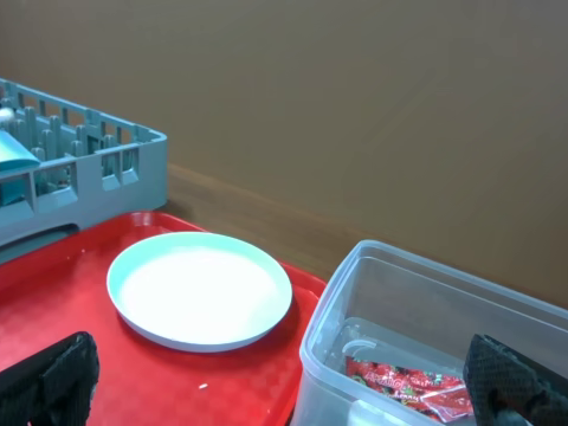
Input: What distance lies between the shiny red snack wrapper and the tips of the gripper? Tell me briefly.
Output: Approximately 0.285 m.
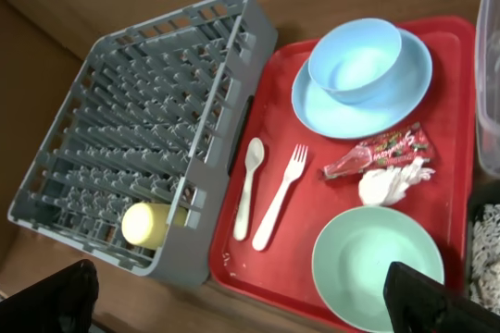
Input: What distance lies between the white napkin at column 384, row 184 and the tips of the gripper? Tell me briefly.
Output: Approximately 0.291 m.
